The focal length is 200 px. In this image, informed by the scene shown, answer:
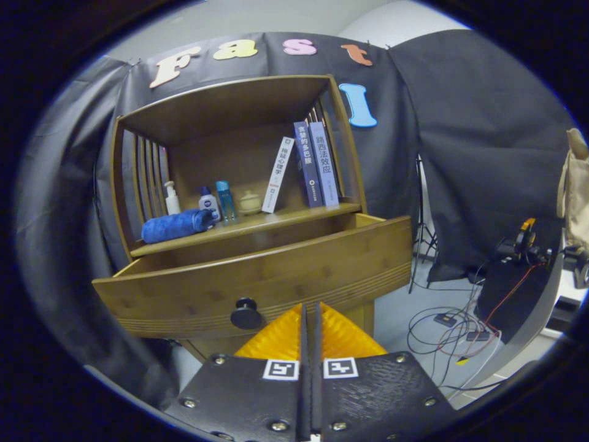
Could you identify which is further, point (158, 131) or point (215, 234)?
point (158, 131)

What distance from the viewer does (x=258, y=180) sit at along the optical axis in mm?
713

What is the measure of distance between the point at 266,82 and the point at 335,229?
0.456m

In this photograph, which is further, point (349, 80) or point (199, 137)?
point (349, 80)

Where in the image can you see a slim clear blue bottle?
[225, 199]

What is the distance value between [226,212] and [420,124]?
1.158 m

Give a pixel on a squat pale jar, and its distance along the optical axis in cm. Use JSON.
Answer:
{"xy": [250, 202], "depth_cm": 61.3}

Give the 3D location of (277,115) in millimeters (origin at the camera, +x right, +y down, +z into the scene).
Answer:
(-68, -424, 612)

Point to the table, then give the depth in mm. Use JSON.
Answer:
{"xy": [234, 230], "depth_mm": 372}

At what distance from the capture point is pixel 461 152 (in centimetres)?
70.6

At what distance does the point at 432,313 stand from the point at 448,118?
1.202 meters

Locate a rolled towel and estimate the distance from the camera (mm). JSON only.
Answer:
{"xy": [176, 225], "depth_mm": 407}

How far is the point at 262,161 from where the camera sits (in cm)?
70.7

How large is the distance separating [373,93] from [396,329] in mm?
1407

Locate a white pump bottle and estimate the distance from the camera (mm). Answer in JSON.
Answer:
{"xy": [172, 199], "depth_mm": 573}

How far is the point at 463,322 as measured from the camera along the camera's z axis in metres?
0.556

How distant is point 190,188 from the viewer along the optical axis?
674 millimetres

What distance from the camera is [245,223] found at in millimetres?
450

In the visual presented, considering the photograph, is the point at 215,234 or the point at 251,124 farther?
the point at 251,124

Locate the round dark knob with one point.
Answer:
(246, 314)

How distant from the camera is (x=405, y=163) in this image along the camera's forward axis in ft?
2.977

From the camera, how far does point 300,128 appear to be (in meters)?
0.498

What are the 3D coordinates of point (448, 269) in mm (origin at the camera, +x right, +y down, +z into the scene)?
(974, 346, 973)
